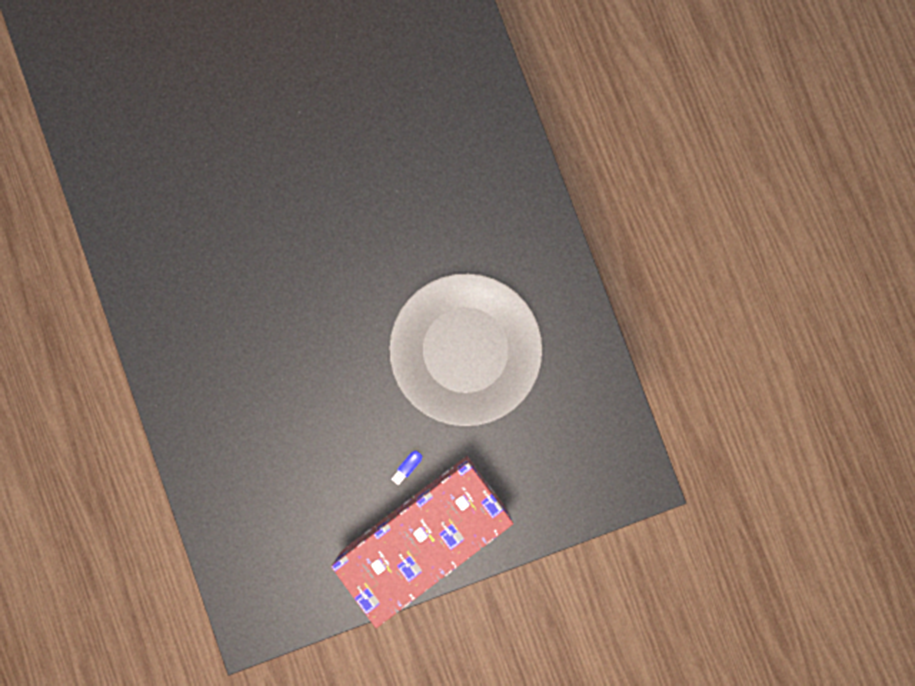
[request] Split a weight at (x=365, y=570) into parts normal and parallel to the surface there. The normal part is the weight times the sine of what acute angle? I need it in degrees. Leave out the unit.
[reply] 90
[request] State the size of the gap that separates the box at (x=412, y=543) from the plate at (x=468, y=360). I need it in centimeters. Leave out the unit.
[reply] 4.3
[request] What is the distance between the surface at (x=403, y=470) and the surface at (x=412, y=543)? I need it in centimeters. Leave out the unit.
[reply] 10.5
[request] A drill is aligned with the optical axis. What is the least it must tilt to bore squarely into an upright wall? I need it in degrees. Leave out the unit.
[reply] 87
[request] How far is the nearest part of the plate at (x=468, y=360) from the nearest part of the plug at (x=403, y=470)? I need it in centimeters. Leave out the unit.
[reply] 5.2
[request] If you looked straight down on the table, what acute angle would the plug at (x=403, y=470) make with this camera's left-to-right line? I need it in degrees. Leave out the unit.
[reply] 50
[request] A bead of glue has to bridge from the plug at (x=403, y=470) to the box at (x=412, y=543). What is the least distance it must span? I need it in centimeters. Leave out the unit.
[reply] 2.6
